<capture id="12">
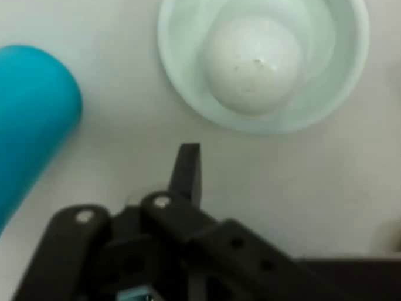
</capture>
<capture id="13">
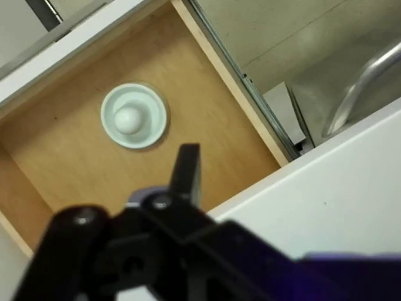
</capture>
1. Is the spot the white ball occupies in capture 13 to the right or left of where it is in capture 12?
Left
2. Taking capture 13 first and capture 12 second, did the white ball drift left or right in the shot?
Right
